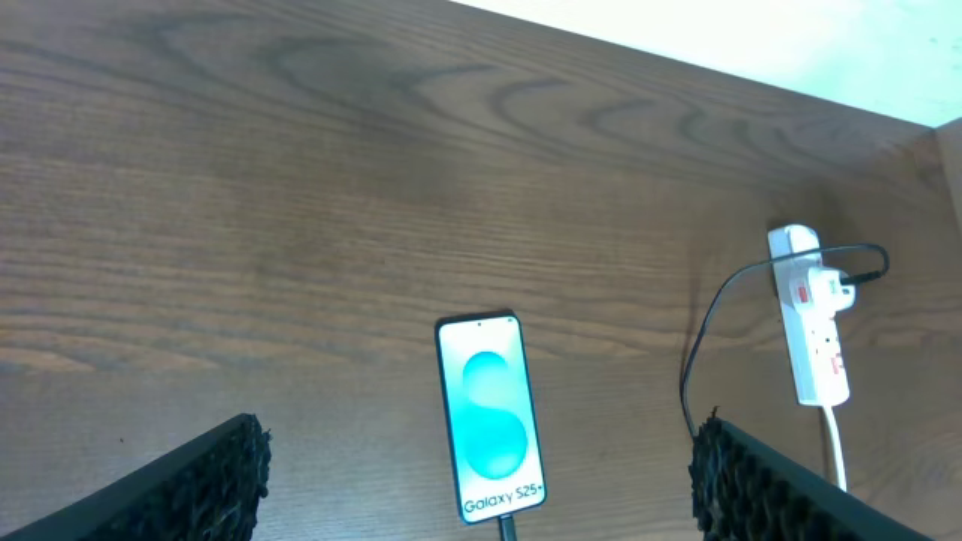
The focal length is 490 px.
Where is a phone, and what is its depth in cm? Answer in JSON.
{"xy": [486, 385], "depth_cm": 40.2}
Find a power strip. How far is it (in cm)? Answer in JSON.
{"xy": [819, 376], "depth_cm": 53.2}
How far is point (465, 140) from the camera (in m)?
0.454
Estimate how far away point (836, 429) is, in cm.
53.7
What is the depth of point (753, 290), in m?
0.559
